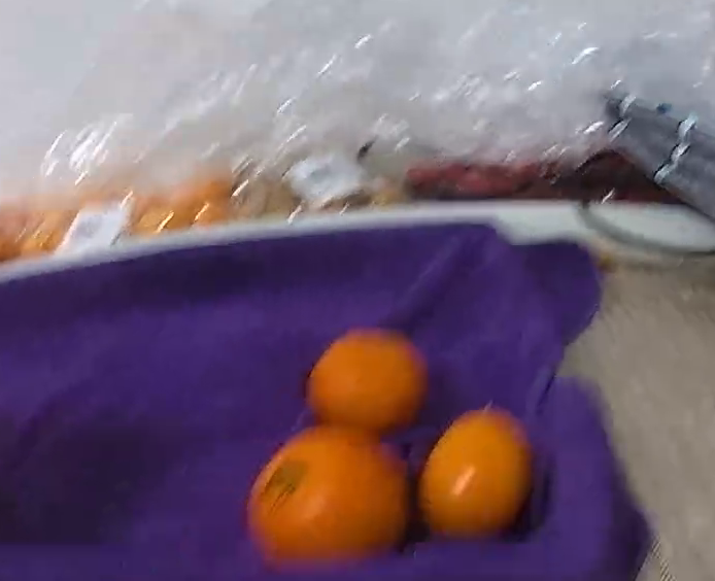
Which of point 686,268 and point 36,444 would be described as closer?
point 36,444

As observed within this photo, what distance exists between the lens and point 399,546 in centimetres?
16.3

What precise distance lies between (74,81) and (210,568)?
430 mm

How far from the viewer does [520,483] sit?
0.168 m

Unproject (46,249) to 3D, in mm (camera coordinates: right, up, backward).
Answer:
(-213, 37, -407)

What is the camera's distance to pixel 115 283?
32.5cm

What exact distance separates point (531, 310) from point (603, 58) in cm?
25.5

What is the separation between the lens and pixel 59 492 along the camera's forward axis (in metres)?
0.212

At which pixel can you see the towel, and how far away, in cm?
(144,410), 25.3 cm

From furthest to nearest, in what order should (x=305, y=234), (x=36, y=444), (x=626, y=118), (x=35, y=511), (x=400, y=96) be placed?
(x=400, y=96)
(x=626, y=118)
(x=305, y=234)
(x=36, y=444)
(x=35, y=511)

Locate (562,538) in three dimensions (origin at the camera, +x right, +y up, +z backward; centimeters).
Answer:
(5.3, -5.9, -14.5)

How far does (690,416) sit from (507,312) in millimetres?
87

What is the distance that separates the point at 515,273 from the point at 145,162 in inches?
11.35

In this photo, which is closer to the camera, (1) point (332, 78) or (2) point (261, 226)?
(2) point (261, 226)

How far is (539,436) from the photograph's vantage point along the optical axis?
18.8 centimetres

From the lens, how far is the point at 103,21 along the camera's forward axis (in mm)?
435

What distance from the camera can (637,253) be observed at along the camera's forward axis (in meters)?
0.333

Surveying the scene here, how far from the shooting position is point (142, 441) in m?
0.235
